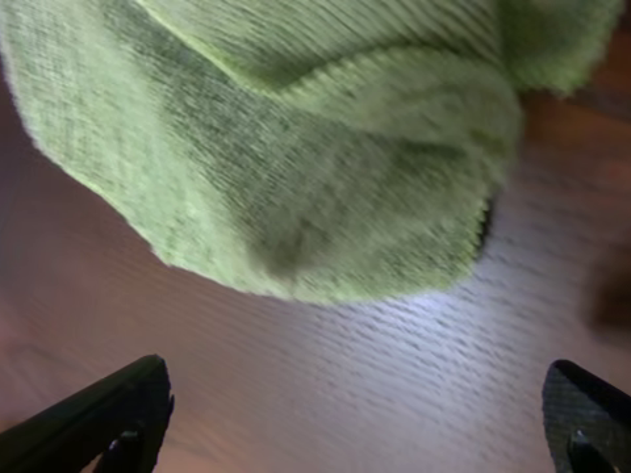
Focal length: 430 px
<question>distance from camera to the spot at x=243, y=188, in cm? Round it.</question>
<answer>12 cm</answer>
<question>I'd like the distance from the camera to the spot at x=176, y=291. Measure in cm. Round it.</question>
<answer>19 cm</answer>
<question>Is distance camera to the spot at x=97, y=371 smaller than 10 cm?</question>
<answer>no</answer>
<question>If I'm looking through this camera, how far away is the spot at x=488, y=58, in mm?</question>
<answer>77 mm</answer>
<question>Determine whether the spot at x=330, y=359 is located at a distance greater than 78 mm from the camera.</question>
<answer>yes</answer>
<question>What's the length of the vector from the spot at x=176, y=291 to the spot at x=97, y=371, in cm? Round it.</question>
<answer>12 cm</answer>
